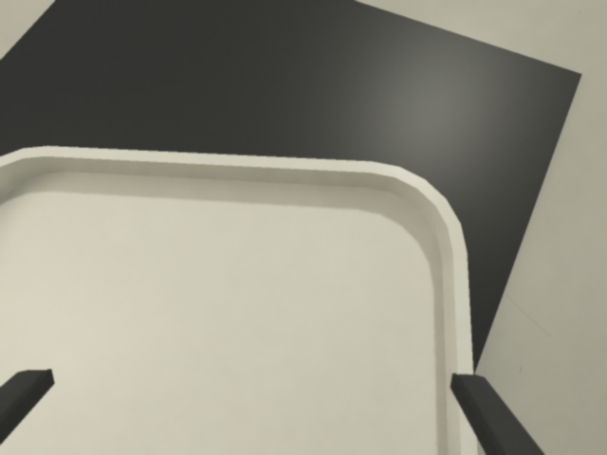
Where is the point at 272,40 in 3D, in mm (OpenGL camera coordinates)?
(-21, 125, -254)

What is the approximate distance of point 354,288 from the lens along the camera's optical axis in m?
0.193

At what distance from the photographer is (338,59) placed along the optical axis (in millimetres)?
245

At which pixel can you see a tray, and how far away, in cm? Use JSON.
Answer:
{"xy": [231, 305], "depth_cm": 19.4}

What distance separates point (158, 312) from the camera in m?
0.195

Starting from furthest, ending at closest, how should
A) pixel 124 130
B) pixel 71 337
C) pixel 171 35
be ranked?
pixel 171 35 → pixel 124 130 → pixel 71 337

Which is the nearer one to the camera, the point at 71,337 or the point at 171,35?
the point at 71,337

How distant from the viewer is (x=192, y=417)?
0.178 m

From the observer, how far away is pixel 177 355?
187 millimetres

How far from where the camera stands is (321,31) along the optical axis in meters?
0.253

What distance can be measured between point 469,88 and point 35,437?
296mm

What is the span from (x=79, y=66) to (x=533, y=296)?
30.9 centimetres

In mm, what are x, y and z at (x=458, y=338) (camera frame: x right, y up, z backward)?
(67, -48, -165)

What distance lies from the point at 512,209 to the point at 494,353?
0.250 feet

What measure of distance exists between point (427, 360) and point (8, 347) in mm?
209

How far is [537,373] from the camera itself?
179 mm

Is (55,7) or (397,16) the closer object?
(397,16)

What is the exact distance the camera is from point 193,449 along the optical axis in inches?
6.82
